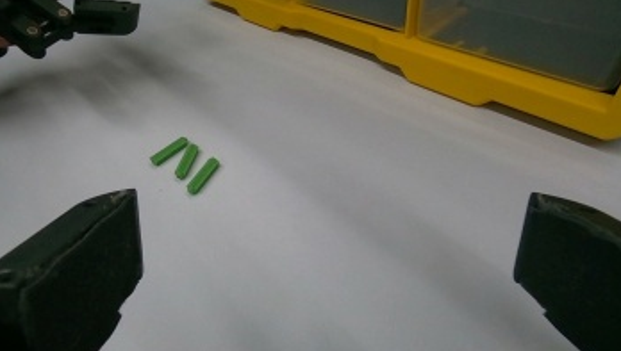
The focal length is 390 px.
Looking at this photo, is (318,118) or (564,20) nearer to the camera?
(564,20)

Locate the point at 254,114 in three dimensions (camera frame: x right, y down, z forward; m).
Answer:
(-0.038, -0.041, 0.258)

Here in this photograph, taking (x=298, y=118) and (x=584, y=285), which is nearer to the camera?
(x=584, y=285)

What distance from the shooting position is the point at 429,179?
0.664 feet

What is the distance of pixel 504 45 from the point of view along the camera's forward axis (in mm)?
223

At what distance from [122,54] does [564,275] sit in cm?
37.7

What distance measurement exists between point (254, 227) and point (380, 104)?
120 mm

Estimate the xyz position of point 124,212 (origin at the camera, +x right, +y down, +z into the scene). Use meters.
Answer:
(-0.038, 0.008, 0.076)

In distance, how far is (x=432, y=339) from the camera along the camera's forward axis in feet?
0.475

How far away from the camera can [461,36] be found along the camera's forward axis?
237mm

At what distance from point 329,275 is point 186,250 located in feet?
0.229

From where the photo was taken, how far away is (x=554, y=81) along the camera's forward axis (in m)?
0.212

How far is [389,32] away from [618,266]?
0.755ft

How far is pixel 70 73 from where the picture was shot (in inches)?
13.13

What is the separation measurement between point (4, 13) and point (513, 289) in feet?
0.986

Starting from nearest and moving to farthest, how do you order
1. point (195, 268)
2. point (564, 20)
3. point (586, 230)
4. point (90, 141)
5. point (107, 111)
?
1. point (586, 230)
2. point (195, 268)
3. point (564, 20)
4. point (90, 141)
5. point (107, 111)

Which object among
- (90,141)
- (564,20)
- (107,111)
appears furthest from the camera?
(107,111)

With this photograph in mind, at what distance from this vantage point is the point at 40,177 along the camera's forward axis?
0.234 metres

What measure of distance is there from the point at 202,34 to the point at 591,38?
30.1 cm

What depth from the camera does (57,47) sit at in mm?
382

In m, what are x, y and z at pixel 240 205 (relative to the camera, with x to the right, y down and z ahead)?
(-0.037, 0.016, 0.201)

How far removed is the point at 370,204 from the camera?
0.636 feet

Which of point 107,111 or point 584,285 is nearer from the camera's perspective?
point 584,285
